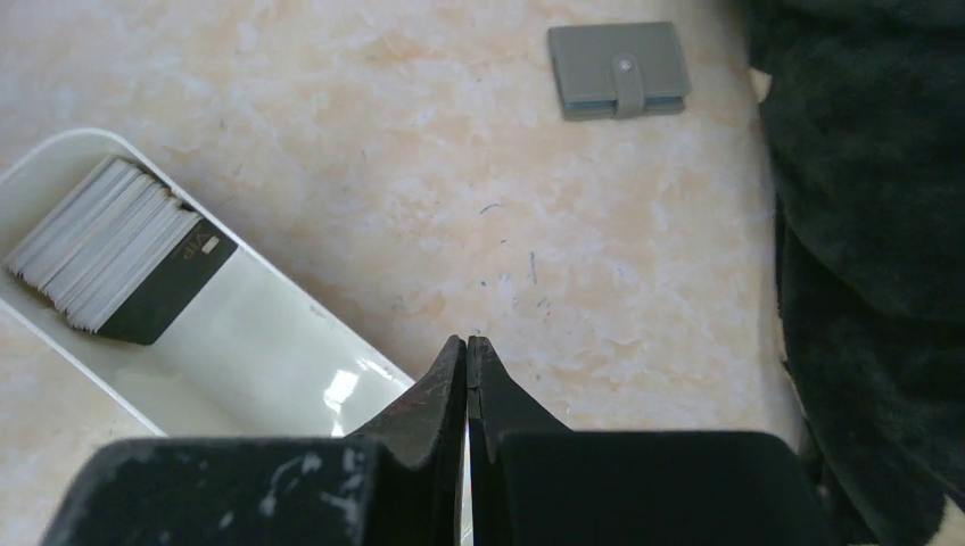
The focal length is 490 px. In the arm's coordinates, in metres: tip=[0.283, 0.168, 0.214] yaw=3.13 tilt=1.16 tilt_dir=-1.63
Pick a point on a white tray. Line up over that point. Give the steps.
White tray: pixel (256, 369)
Going straight down, the gripper lands at: (446, 387)
Gap right in the picture ≈ -0.126 m
Gap up in the picture ≈ 0.011 m
Picture right, in the arm's axes = (cos(yaw), sin(yaw)) = (cos(3.13), sin(3.13)) = (-1.000, 0.012)
Picture up, in the arm's axes = (-sin(yaw), cos(yaw)) = (-0.012, -1.000)
Move = gap right × picture right + gap up × picture up = -0.126 × (-1.000, 0.012) + 0.011 × (-0.012, -1.000) = (0.126, -0.013) m
Goal = tip + move = (0.283, 0.168) + (0.126, -0.013) = (0.409, 0.155) m
Length of the move = √(0.126² + (-0.013)²) = 0.127 m
Lined up before moving (within 0.02 m)? 0.127 ≥ 0.02, so no
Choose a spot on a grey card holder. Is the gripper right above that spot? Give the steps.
Grey card holder: pixel (618, 61)
Going straight down, the gripper lands at: (446, 387)
Gap right in the picture ≈ 0.129 m
Gap up in the picture ≈ 0.248 m
Picture right, in the arm's axes = (cos(yaw), sin(yaw)) = (cos(3.13), sin(3.13)) = (-1.000, 0.012)
Picture up, in the arm's axes = (-sin(yaw), cos(yaw)) = (-0.012, -1.000)
Move = gap right × picture right + gap up × picture up = 0.129 × (-1.000, 0.012) + 0.248 × (-0.012, -1.000) = (-0.132, -0.246) m
Goal = tip + move = (0.283, 0.168) + (-0.132, -0.246) = (0.151, -0.078) m
Length of the move = √((-0.132)² + (-0.246)²) = 0.279 m
Lined up (within 0.02 m)? 0.279 ≥ 0.02, so no
